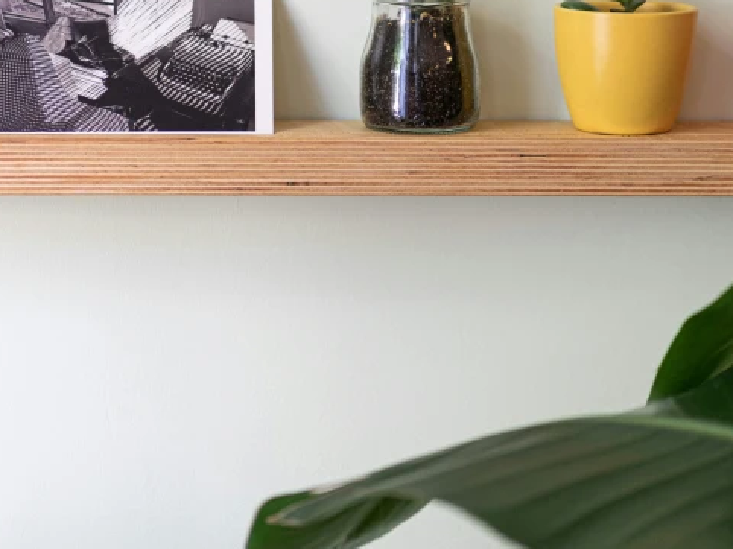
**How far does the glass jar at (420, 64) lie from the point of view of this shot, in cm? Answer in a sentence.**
From the lens, the glass jar at (420, 64) is about 83.3 centimeters away.

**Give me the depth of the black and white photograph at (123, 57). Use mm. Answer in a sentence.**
The distance between the lens and the black and white photograph at (123, 57) is 870 millimeters.

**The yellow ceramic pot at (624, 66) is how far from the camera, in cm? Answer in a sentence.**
The camera sees the yellow ceramic pot at (624, 66) at a depth of 82.8 centimeters.

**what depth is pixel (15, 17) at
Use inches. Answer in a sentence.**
The estimated depth of pixel (15, 17) from the camera is 34.2 inches.

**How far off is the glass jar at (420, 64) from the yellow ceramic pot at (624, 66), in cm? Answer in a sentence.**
The straight-line distance between the yellow ceramic pot at (624, 66) and the glass jar at (420, 64) is 10.0 centimeters.

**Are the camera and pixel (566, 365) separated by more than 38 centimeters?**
yes

